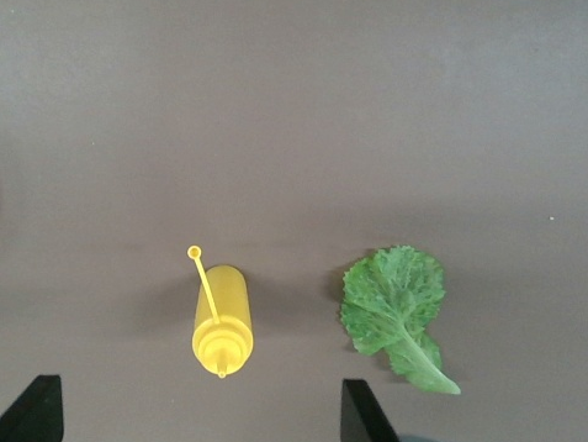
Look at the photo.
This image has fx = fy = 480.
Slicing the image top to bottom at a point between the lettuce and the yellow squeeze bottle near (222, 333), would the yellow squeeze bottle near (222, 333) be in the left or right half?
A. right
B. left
B. left
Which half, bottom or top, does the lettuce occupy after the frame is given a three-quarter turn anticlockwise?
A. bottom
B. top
A. bottom
